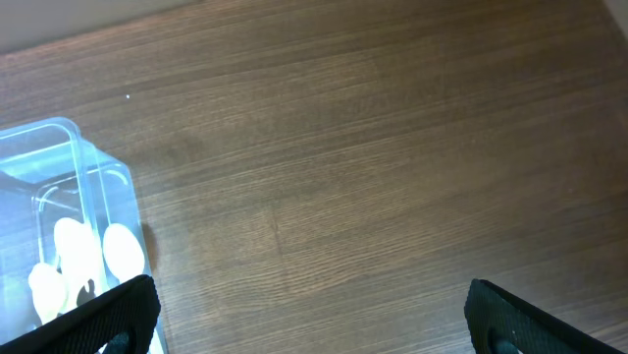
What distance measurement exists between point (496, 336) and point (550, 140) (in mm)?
377

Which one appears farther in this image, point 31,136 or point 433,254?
point 433,254

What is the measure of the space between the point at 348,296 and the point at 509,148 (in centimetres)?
24.8

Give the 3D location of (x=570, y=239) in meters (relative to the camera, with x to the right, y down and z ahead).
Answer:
(0.280, 0.068, 0.339)

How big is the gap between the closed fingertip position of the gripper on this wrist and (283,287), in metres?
0.251

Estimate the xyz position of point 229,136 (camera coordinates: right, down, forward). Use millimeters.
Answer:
(-95, -46, 370)

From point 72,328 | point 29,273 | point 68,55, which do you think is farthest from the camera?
point 68,55

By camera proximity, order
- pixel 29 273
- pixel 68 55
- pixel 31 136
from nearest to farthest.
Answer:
pixel 31 136 < pixel 29 273 < pixel 68 55

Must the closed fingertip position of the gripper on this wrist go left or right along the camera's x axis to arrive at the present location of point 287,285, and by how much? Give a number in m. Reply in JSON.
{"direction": "left", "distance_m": 0.025}

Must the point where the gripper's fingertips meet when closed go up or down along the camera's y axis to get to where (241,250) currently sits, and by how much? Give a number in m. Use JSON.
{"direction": "down", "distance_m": 0.044}

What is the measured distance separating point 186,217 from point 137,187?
0.068 meters

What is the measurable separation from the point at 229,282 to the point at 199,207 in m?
0.087

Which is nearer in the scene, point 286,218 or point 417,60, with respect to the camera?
point 286,218

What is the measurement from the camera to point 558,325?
0.214 ft

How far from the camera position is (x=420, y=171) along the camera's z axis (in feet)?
1.176

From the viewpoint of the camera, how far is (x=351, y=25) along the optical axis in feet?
1.325

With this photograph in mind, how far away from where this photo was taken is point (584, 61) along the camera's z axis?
1.278 feet

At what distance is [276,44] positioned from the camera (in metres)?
0.398

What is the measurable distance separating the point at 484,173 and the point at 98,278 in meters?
0.421

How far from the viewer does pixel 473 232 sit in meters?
0.342

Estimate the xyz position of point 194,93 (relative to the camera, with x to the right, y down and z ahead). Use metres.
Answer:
(-0.140, -0.099, 0.383)

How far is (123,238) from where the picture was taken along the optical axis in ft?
1.065

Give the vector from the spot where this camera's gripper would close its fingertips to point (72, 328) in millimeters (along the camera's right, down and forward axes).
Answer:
(-47, -4, -32)

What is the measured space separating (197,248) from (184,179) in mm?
78

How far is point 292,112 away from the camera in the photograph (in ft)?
1.235

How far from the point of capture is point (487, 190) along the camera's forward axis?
1.158 ft

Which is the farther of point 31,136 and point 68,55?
point 68,55
